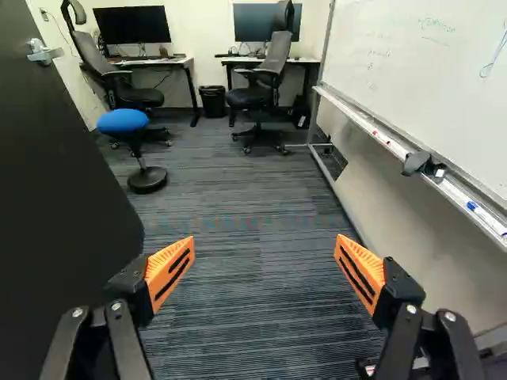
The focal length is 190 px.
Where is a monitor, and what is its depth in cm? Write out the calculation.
Location: (123, 24)
Edge pixels: (98, 26), (167, 23)
Span in the image = sqrt((167 - 98)**2 + (26 - 23)**2) = 69 px
True span ~ 81.4 cm
Depth = focal length * true span / span in the image = 190 * 81.4 / 69 = 224.1 cm
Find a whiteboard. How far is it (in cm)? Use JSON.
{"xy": [423, 63], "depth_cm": 67.5}
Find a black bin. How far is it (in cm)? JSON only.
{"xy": [211, 94], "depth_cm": 270.5}
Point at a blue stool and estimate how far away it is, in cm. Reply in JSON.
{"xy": [123, 124], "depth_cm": 120.2}
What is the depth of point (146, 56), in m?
2.430
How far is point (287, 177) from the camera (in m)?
1.749
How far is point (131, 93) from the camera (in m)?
1.866
